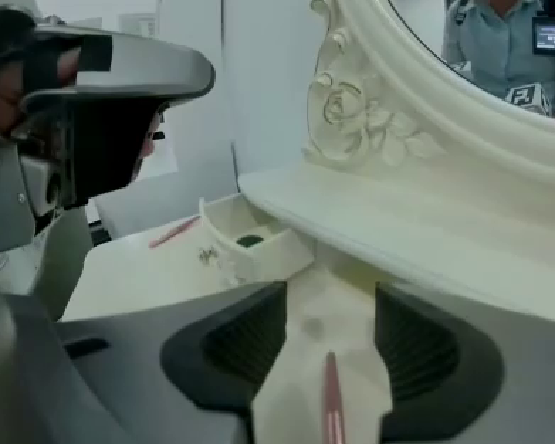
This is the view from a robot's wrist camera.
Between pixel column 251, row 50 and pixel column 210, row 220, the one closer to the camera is pixel column 210, row 220.
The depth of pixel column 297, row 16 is 31.3 centimetres.
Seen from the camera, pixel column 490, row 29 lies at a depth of 8.3 centimetres.
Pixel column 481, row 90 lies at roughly 10.0 centimetres from the camera.
